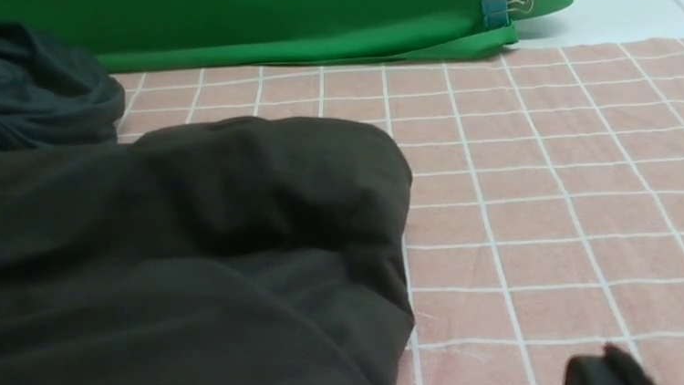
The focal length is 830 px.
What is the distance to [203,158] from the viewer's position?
395mm

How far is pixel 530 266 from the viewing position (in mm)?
414

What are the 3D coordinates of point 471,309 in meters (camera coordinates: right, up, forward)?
(0.062, -0.056, 0.389)

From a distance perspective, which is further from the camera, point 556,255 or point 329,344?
point 556,255

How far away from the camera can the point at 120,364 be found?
0.305 m

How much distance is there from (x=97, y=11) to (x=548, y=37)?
14.30 inches

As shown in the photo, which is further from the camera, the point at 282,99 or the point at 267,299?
the point at 282,99

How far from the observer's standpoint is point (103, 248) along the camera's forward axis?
0.384 m

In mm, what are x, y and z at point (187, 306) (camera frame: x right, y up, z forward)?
(-60, -44, 324)

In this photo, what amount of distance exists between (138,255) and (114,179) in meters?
0.038

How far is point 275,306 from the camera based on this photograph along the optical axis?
320 millimetres

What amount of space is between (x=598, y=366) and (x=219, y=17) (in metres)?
0.593

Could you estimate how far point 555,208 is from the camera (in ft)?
1.501

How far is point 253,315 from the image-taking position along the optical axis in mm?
316

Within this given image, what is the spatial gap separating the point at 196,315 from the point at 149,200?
0.296 ft

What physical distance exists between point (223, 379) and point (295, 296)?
64mm

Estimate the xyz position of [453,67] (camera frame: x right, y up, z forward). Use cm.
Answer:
(8.7, 9.7, 63.9)

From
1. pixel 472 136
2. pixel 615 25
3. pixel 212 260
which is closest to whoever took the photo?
pixel 212 260

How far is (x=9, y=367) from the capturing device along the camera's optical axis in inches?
12.30

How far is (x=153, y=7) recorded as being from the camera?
656mm

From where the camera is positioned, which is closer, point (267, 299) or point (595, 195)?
point (267, 299)

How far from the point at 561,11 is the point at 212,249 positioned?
0.465 metres

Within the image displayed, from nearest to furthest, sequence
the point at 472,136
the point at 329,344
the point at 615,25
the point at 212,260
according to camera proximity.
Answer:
the point at 329,344
the point at 212,260
the point at 472,136
the point at 615,25
